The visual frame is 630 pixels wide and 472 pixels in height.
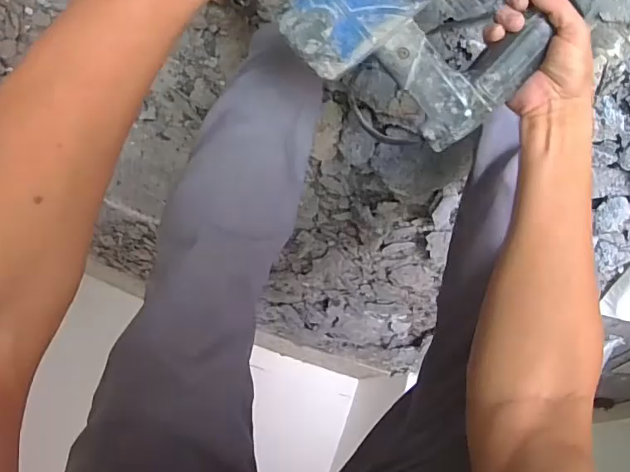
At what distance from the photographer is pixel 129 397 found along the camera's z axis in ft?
1.387

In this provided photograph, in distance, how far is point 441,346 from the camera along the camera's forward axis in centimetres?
50.2

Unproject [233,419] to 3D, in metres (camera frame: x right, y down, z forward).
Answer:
(-0.067, 0.172, 0.447)

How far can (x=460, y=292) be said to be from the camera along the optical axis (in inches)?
20.24

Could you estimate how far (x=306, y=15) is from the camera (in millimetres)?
377

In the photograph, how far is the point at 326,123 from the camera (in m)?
0.838

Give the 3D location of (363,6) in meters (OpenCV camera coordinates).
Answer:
(0.043, -0.177, 0.372)

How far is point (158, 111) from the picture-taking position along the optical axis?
968 millimetres

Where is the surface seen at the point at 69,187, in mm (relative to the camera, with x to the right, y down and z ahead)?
(-104, -18, 199)

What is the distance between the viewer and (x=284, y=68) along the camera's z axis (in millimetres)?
597

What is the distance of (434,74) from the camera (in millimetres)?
406

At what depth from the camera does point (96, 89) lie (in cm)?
19.8
